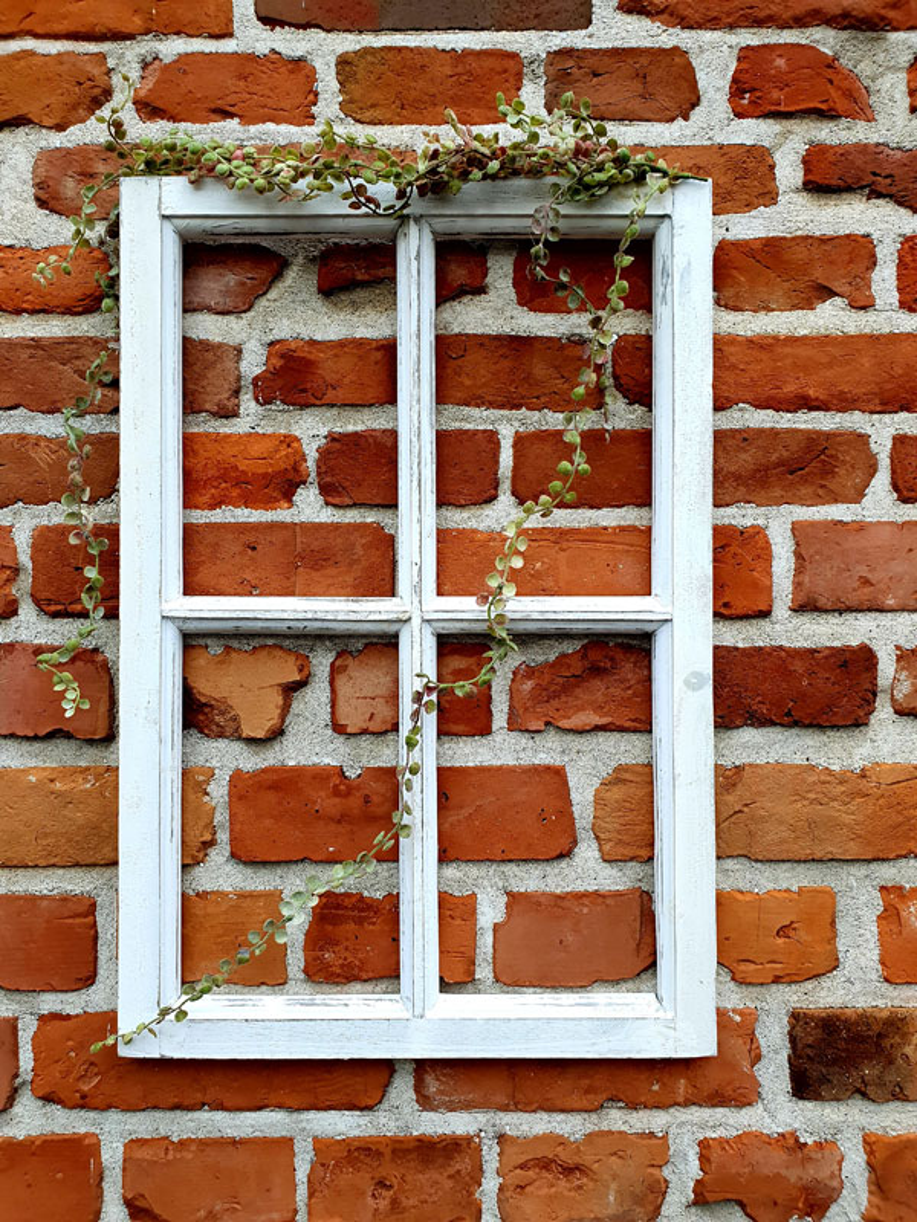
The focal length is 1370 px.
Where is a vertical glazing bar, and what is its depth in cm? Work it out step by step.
Pixel: (410, 591)
Opposite edges: (416, 225), (422, 1013)
Size in the image = √((422 - 416)² + (1013 - 225)²) = 788 px
Real size ≈ 50.0 cm
Distance = focal length · real size / size in the image = 1370 · 50.0 / 788 = 86.9 cm
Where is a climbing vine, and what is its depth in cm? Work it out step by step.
Pixel: (356, 184)
Opposite edges: (181, 1016), (448, 115)
Size in the image = √((448 - 181)² + (1016 - 115)²) = 940 px
Real size ≈ 58.6 cm
Distance = focal length · real size / size in the image = 1370 · 58.6 / 940 = 85.4 cm
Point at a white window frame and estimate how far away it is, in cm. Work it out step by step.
Pixel: (417, 643)
Opposite edges: (381, 191), (442, 1053)
Size in the image = √((442 - 381)² + (1053 - 191)²) = 864 px
Real size ≈ 54.8 cm
Distance = focal length · real size / size in the image = 1370 · 54.8 / 864 = 86.9 cm
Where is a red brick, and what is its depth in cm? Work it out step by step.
Pixel: (188, 1077)
Opposite edges: (35, 1062), (384, 1092)
Size in the image = √((384 - 35)² + (1092 - 1062)²) = 350 px
Real size ≈ 22.6 cm
Distance = focal length · real size / size in the image = 1370 · 22.6 / 350 = 88.5 cm
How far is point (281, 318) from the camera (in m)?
0.891
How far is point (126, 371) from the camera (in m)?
0.867
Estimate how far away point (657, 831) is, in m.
0.880
